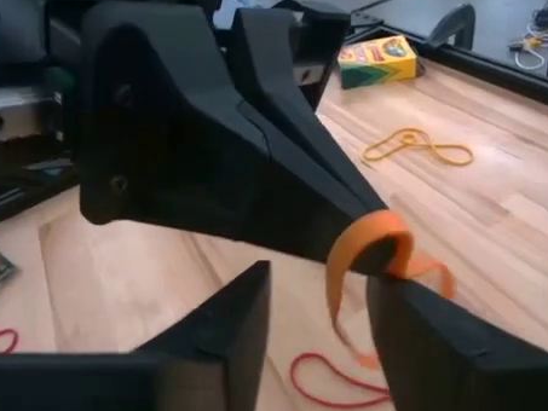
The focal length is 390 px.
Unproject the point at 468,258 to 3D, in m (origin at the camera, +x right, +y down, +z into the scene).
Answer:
(0.153, 0.041, 0.299)

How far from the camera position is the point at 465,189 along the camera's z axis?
0.350 meters

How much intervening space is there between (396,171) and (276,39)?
0.968ft

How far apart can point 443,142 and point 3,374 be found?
1.397 feet

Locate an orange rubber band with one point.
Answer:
[370,238]

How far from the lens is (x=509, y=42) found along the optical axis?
7.046ft

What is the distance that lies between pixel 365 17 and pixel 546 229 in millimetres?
454

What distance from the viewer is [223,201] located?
10.3 cm

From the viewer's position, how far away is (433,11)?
265.9 centimetres

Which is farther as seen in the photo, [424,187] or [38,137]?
[424,187]

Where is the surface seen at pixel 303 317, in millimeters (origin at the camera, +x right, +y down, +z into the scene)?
(22, 84, 294)

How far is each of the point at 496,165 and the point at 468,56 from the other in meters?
0.197

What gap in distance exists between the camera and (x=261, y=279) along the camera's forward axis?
0.296ft

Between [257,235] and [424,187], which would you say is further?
[424,187]

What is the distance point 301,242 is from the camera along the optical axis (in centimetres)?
9.8

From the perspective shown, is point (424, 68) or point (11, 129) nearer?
point (11, 129)

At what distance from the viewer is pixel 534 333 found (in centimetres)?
24.8

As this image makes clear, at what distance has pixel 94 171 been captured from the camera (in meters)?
0.099
